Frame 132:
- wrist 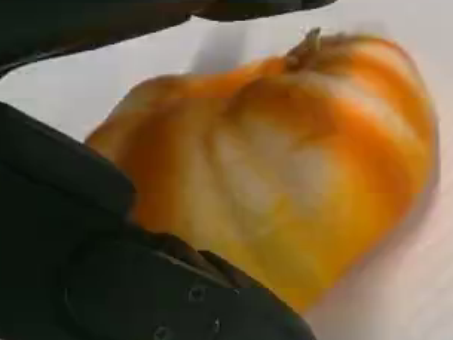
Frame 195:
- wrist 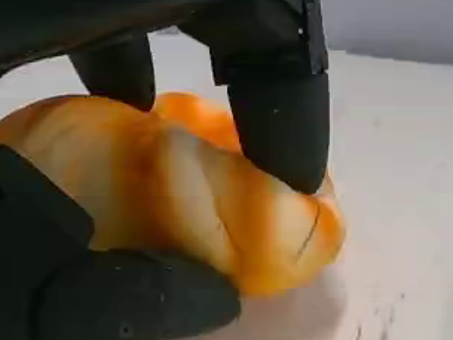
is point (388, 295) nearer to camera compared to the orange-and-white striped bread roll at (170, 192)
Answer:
no
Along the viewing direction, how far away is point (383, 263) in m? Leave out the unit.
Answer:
0.204
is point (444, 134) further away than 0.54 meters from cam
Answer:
no
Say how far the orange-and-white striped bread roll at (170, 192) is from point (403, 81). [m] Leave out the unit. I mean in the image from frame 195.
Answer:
0.306
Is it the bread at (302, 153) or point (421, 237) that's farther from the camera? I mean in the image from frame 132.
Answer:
point (421, 237)
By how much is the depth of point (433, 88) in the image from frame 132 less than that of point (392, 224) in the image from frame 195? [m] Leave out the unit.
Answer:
0.039
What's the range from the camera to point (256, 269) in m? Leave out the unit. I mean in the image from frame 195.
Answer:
0.138
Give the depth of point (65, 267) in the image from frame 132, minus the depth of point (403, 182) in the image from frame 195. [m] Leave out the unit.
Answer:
-0.171
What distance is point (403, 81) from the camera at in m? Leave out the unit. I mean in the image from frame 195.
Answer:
0.393
